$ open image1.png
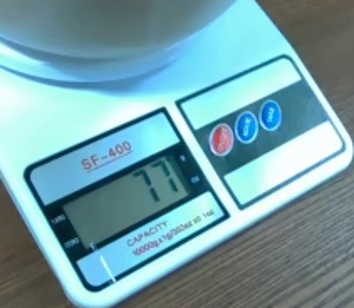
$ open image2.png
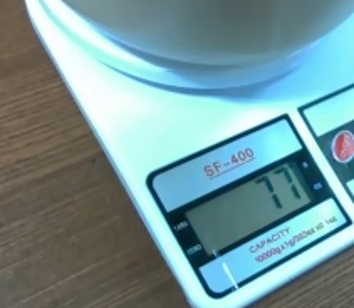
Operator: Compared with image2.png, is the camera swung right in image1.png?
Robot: yes
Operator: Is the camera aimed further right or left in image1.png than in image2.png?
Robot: right
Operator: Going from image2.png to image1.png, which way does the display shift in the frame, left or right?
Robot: left
